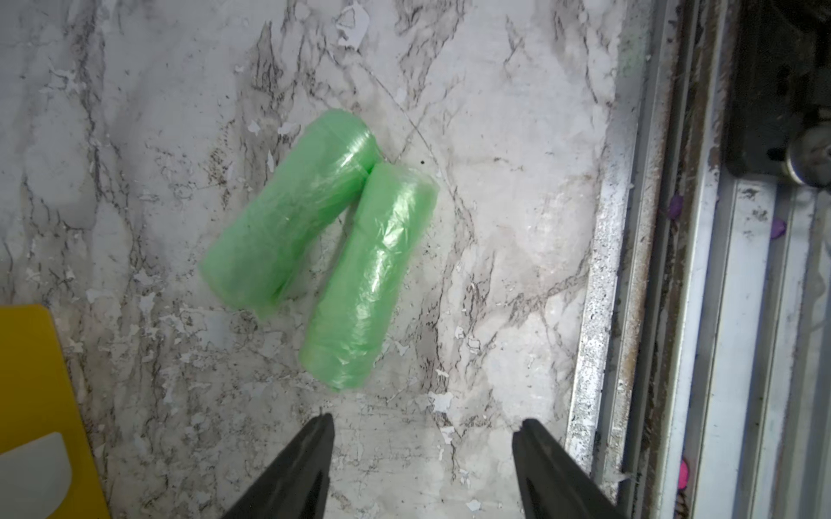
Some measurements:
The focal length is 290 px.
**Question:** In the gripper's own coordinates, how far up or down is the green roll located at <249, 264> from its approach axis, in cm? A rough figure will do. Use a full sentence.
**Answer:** The up/down move of the end effector in its own frame that lines it up with the green roll located at <249, 264> is 2 cm up.

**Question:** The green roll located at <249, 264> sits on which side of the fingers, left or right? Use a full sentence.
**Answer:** To bring the tool in line with the green roll located at <249, 264>, nudge it left.

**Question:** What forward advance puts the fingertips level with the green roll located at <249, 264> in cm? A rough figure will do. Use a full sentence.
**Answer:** Only counting the approach direction, the green roll located at <249, 264> is forward of the fingertip plane by 7 cm.

